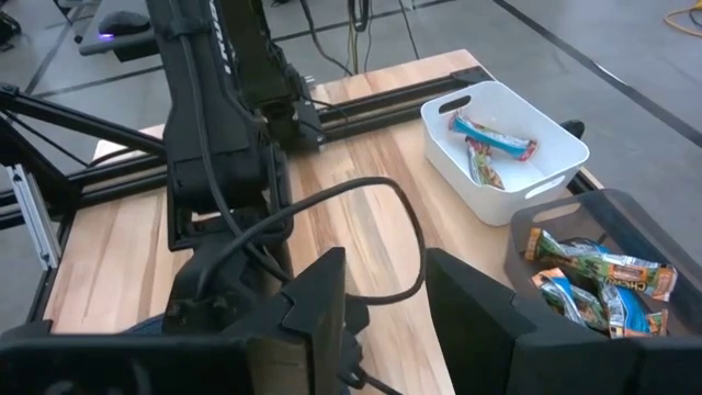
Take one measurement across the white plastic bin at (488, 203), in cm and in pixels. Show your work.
Actual span ≈ 16.5 cm
Edges: (458, 193), (527, 102)
Span in the image = √((527 − 458)² + (193 − 102)²) = 114 px
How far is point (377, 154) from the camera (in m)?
0.583
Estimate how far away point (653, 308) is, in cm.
34.5
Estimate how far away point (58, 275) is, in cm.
49.5
